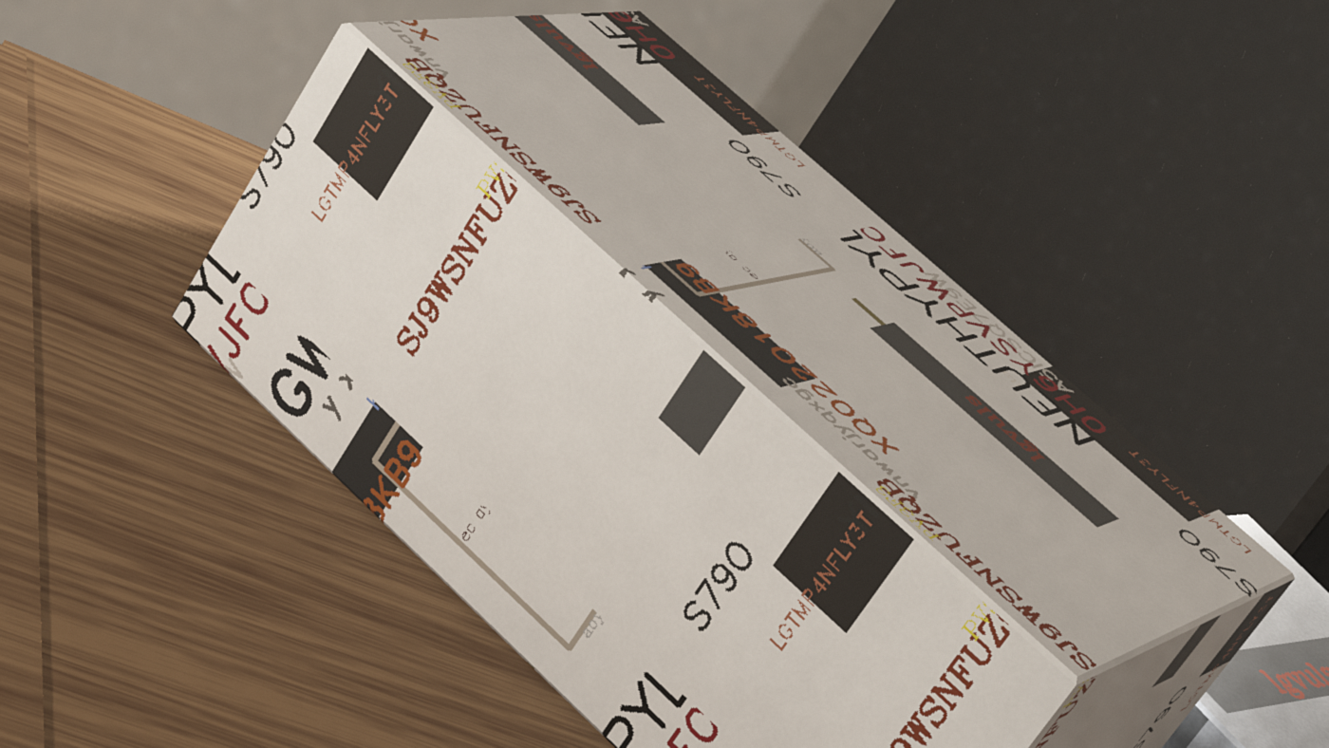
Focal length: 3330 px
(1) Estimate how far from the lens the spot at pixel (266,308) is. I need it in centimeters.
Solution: 55.0
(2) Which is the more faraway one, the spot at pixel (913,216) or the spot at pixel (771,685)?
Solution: spot at pixel (913,216)
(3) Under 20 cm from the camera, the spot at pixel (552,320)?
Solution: no
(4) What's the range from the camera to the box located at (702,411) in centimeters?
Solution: 51.0
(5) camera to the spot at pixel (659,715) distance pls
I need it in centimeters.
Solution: 52.0
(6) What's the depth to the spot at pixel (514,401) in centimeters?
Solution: 52.8
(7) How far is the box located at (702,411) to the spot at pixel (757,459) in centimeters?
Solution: 1.2
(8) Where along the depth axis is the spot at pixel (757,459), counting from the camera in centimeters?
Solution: 50.6
